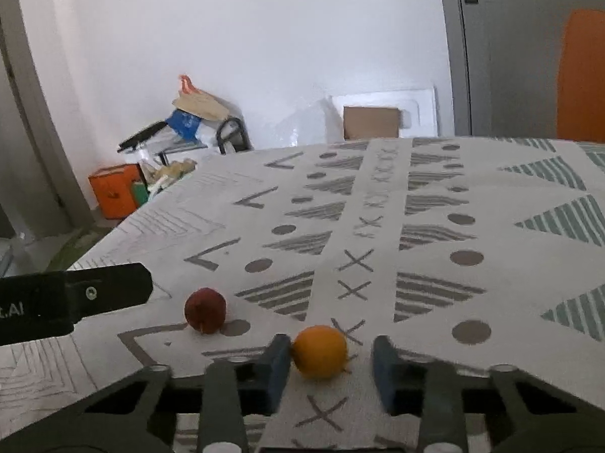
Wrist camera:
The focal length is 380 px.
open gripper how much for the red fruit @ (206,306)? Answer in a sentence.
From the image, the width of the red fruit @ (206,306) is estimated at 2.4 centimetres.

